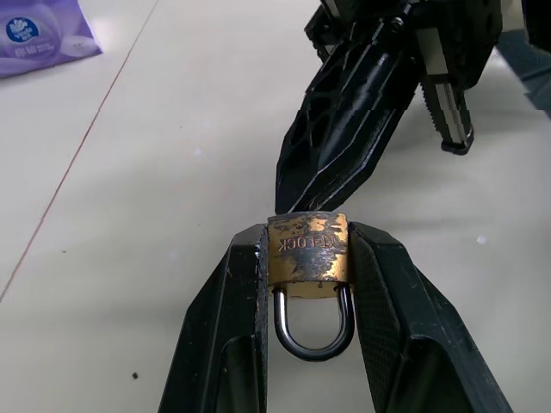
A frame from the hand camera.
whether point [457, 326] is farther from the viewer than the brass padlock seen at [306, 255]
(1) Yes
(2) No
(2) No
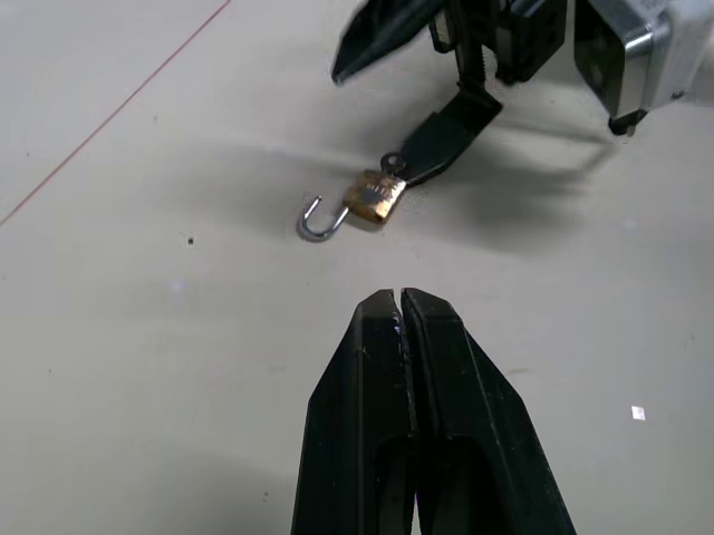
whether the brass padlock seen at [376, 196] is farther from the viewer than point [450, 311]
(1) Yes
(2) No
(1) Yes
